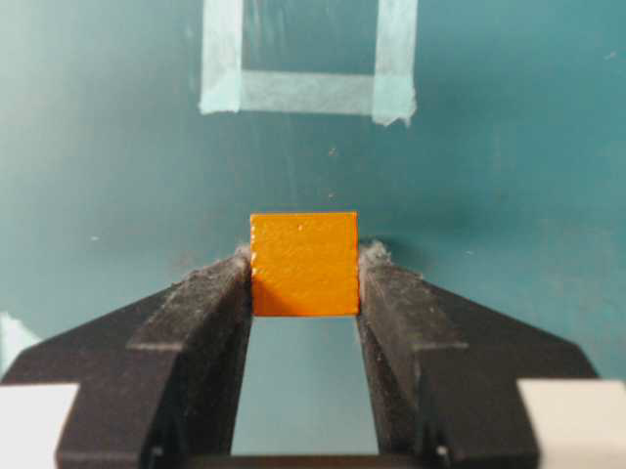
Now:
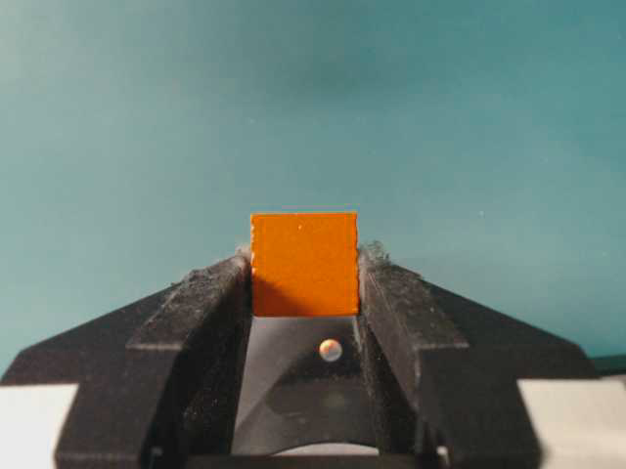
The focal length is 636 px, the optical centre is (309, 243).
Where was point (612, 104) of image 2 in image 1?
out of view
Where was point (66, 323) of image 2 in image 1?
out of view
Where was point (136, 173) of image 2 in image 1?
out of view
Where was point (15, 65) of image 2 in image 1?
out of view
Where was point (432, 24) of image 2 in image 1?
out of view
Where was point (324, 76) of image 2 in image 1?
out of view
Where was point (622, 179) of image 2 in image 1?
out of view
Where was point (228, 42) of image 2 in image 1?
out of view
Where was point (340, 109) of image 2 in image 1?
out of view
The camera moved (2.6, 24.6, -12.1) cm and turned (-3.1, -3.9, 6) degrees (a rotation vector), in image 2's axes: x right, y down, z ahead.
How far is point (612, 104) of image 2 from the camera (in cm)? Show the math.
In image 1: out of view, so can't triangulate
Depth by eye ≈ 31.8 cm
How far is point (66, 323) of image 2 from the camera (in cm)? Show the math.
In image 1: out of view, so can't triangulate
Depth by eye ≈ 32.7 cm
